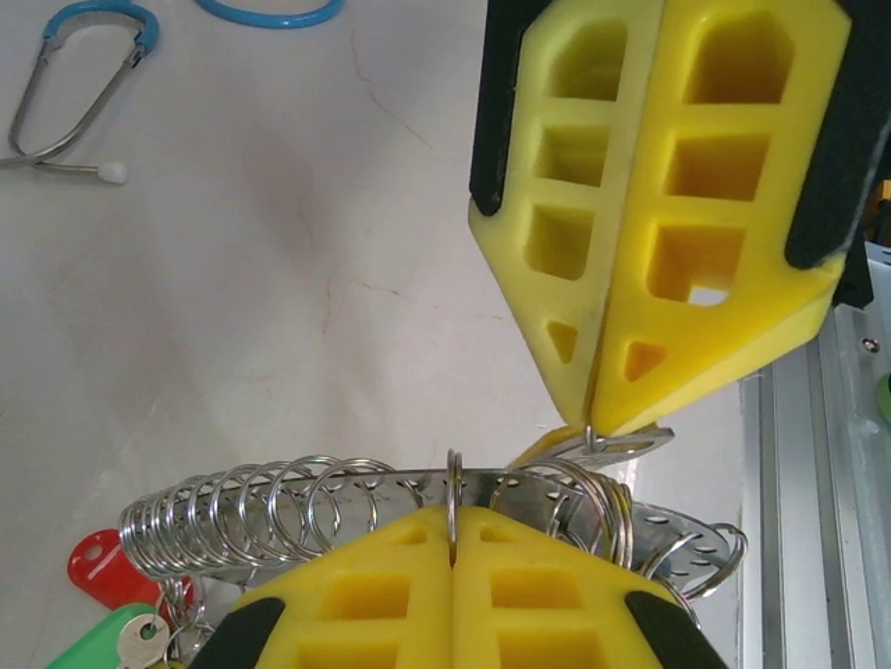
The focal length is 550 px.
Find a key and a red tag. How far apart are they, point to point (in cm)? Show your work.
Key: at (144, 640), depth ≈ 18.2 cm
Red tag: at (100, 570), depth ≈ 19.4 cm
Difference in the image plane ≈ 2.9 cm
Depth difference = 19.4 - 18.2 = 1.2 cm
Total distance = sqrt(difference in the image plane^2 + depth difference^2) = sqrt(2.9^2 + 1.2^2) = 3.1 cm
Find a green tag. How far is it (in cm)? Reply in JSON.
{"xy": [93, 648], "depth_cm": 17.8}
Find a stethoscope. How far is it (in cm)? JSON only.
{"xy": [29, 159], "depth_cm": 29.4}
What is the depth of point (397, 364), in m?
0.269
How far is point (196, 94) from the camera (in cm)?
35.3
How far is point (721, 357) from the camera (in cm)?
6.8
